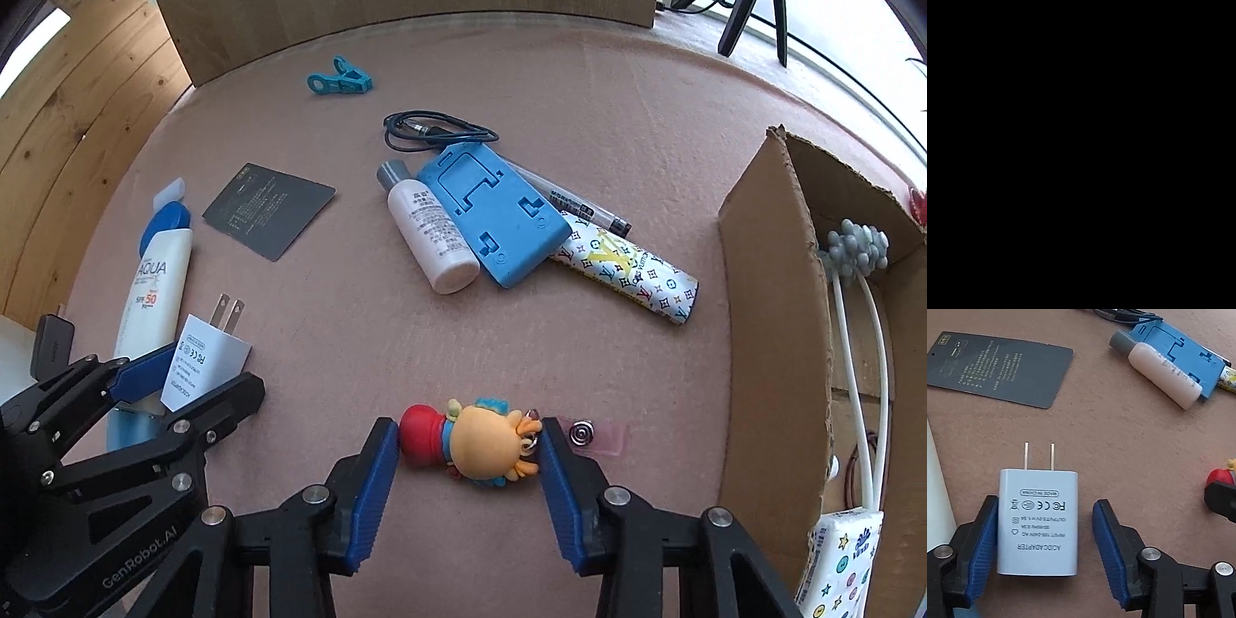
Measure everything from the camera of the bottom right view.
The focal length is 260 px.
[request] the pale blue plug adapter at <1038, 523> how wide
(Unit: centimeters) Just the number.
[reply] 3.4
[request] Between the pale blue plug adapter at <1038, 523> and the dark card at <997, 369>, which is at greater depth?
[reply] dark card
